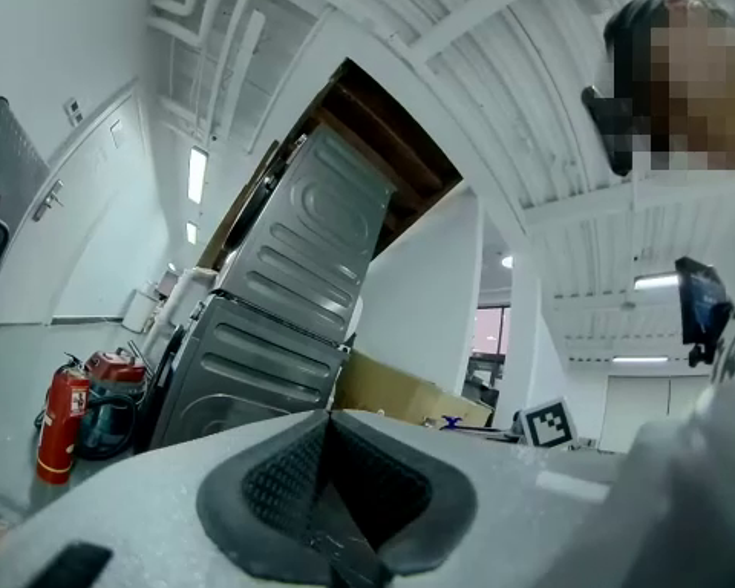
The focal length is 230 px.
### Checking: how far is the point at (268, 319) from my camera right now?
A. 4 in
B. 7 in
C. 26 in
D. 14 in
C

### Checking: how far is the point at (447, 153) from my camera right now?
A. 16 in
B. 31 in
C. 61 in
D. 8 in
C

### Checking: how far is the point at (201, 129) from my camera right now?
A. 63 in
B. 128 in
A

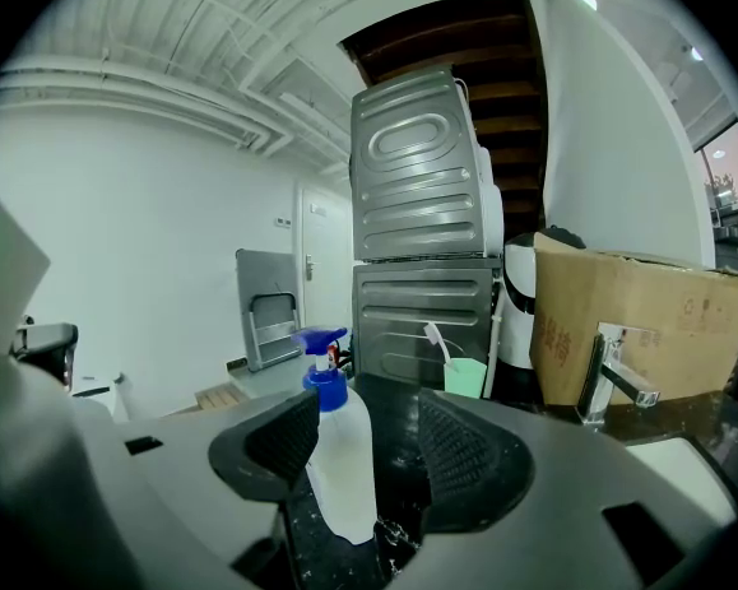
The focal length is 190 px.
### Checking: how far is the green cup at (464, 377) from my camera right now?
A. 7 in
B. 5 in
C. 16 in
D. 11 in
D

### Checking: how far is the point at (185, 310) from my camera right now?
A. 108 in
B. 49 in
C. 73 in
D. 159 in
B

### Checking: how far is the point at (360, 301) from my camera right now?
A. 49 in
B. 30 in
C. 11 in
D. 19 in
B

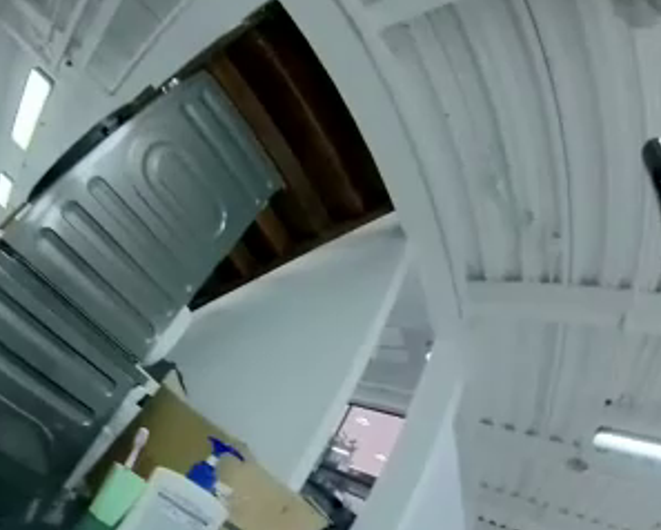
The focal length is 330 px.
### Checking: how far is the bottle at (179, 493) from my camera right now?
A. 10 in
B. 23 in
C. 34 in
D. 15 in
A

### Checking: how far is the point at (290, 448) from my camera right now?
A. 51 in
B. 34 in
A

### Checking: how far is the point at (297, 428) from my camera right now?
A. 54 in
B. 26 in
A

